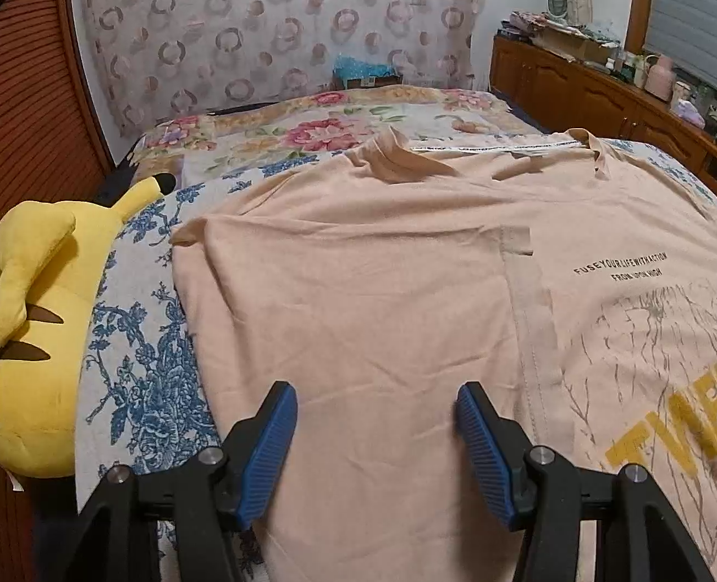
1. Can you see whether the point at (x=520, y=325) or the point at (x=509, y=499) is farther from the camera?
The point at (x=520, y=325)
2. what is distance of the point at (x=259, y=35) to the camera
Roughly 138.1 cm
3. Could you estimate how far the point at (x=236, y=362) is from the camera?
Roughly 13.3 cm
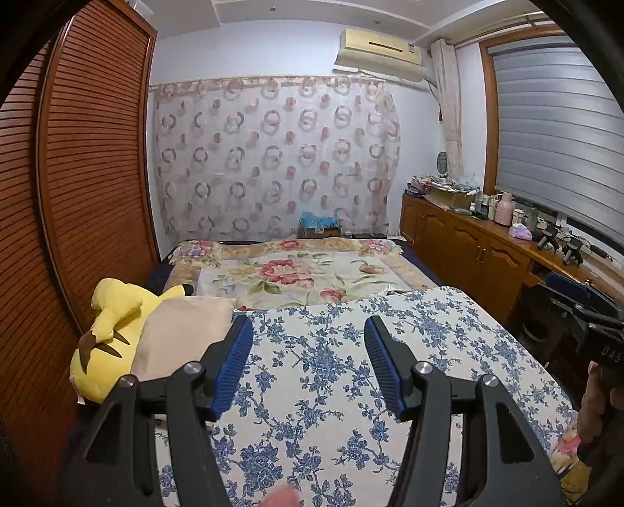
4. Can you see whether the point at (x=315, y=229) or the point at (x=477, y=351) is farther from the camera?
The point at (x=315, y=229)
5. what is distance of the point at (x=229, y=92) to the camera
Roughly 164.0 cm
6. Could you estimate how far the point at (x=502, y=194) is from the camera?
Roughly 137.7 cm
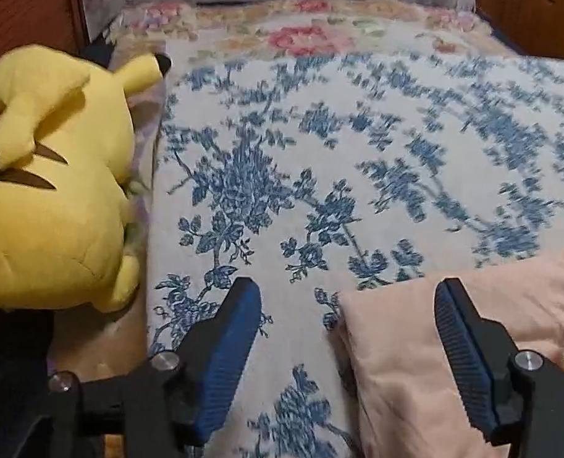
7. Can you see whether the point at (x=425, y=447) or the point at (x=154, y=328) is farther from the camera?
The point at (x=154, y=328)
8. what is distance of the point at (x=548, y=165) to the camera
Roughly 25.0 cm
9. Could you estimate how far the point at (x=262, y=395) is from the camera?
Roughly 16.0 cm
